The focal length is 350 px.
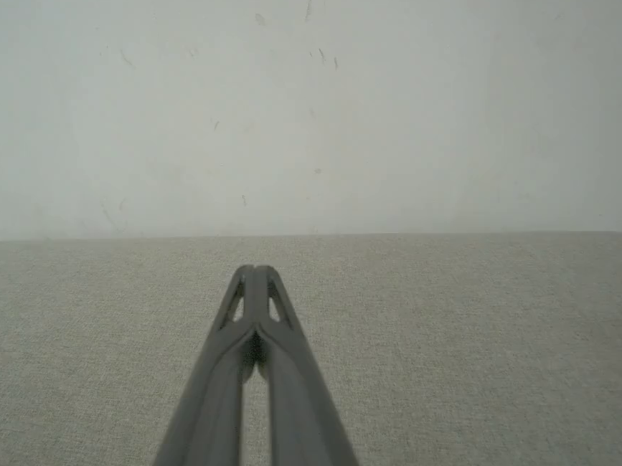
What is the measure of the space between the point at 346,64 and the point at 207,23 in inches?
7.65

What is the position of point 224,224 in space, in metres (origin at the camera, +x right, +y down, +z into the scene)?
(-0.154, -0.014, 0.612)

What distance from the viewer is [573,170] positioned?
559 millimetres

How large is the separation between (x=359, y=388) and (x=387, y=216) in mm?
387

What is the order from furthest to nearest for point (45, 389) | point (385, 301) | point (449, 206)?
point (449, 206) → point (385, 301) → point (45, 389)

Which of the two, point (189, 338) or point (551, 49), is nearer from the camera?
point (189, 338)

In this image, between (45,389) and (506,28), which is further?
(506,28)

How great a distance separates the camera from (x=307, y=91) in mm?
499

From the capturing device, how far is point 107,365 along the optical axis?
0.25m

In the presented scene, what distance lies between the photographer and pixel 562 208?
591 mm

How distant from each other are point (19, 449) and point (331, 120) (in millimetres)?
492

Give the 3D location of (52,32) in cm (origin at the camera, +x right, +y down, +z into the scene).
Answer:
(-37.2, -29.2, 45.1)

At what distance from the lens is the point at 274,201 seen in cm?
58.9

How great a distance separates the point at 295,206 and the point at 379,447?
421mm

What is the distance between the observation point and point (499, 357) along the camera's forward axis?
275 mm

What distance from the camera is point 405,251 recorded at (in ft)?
1.35

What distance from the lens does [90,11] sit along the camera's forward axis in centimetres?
44.0

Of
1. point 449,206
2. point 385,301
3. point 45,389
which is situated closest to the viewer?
point 45,389

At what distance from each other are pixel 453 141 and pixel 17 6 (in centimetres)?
65.3

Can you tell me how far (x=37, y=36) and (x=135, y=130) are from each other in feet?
0.62

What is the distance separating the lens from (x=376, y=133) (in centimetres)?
53.0

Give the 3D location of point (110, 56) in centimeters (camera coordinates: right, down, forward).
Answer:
(-28.8, -25.7, 47.0)

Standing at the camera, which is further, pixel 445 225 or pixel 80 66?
pixel 445 225
